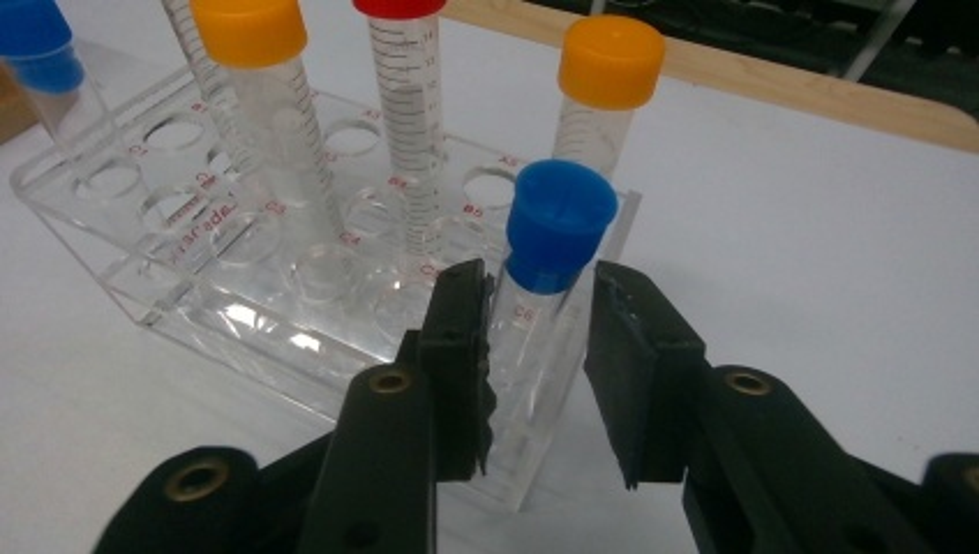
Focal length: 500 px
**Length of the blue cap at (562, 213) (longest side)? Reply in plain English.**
Roughly 1.9cm at its longest.

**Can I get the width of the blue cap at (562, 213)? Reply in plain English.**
1.2cm wide.

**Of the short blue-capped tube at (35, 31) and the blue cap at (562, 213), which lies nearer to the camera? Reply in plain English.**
The blue cap is closer.

